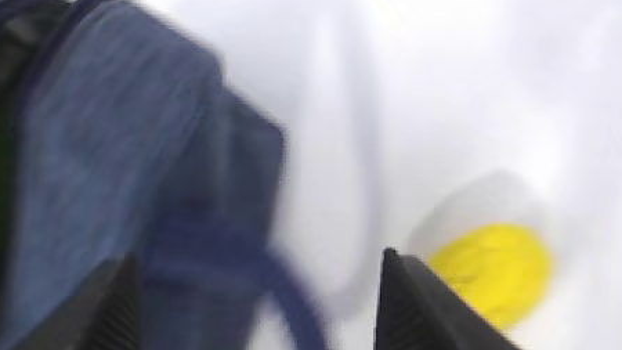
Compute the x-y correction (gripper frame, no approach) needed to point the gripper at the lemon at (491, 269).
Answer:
110 millimeters right / 99 millimeters down
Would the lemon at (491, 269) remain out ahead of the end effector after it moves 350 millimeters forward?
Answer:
no
